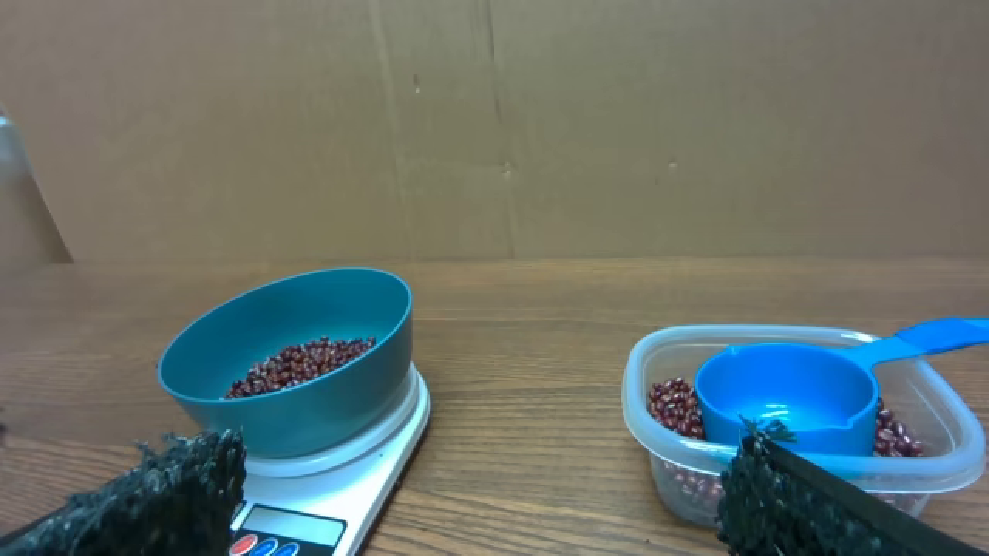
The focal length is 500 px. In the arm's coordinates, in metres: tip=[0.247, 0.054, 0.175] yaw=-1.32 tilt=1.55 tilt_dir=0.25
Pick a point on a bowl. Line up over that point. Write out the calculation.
Bowl: pixel (345, 303)
Going straight down, the gripper lands: below the image
Offset right in the image: about -0.136 m
Offset up in the image: about 0.298 m
Image right, in the arm's axes = (cos(yaw), sin(yaw)) = (cos(-1.32), sin(-1.32)) = (0.248, -0.969)
Image up, in the arm's axes = (-sin(yaw), cos(yaw)) = (0.969, 0.248)
Move = offset right * image right + offset up * image up = -0.136 * (0.248, -0.969) + 0.298 * (0.969, 0.248) = (0.255, 0.206) m
Goal = tip + move = (0.247, 0.054) + (0.255, 0.206) = (0.502, 0.260) m
Length of the move = sqrt(0.255^2 + 0.206^2) = 0.328 m
Lined up before moving (within 0.02 m)? 0.328 >= 0.02, so no
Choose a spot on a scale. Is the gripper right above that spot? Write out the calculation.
Scale: pixel (317, 494)
Going straight down, the gripper lands: below the image
Offset right in the image: about -0.126 m
Offset up in the image: about 0.147 m
Image right, in the arm's axes = (cos(yaw), sin(yaw)) = (cos(-1.32), sin(-1.32)) = (0.248, -0.969)
Image up, in the arm's axes = (-sin(yaw), cos(yaw)) = (0.969, 0.248)
Move = offset right * image right + offset up * image up = -0.126 * (0.248, -0.969) + 0.147 * (0.969, 0.248) = (0.111, 0.159) m
Goal = tip + move = (0.247, 0.054) + (0.111, 0.159) = (0.358, 0.213) m
Length of the move = sqrt(0.111^2 + 0.159^2) = 0.194 m
Lined up (within 0.02 m)? 0.194 >= 0.02, so no
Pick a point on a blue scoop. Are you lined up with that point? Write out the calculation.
Blue scoop: pixel (805, 385)
Going straight down, the gripper lands: below the image
Offset right in the image: about 0.174 m
Offset up in the image: about 0.170 m
Image right, in the arm's axes = (cos(yaw), sin(yaw)) = (cos(-1.32), sin(-1.32)) = (0.248, -0.969)
Image up, in the arm's axes = (-sin(yaw), cos(yaw)) = (0.969, 0.248)
Move = offset right * image right + offset up * image up = 0.174 * (0.248, -0.969) + 0.170 * (0.969, 0.248) = (0.208, -0.126) m
Goal = tip + move = (0.247, 0.054) + (0.208, -0.126) = (0.455, -0.072) m
Length of the move = sqrt(0.208^2 + (-0.126)^2) = 0.243 m
Lined up (within 0.02 m)? 0.243 >= 0.02, so no
